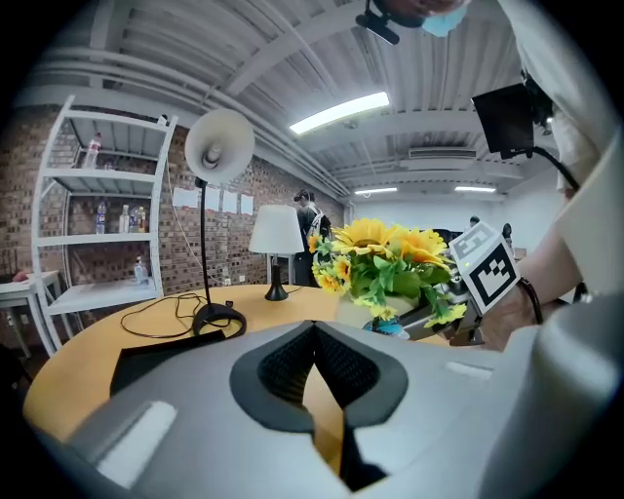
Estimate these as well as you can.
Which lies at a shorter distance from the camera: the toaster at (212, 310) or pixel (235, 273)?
Not in view.

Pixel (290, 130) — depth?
About 2.189 meters.

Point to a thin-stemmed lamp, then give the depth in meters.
(219, 145), 0.261 meters

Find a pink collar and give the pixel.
Not in this picture.

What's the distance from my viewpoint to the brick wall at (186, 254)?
About 1.392 meters.

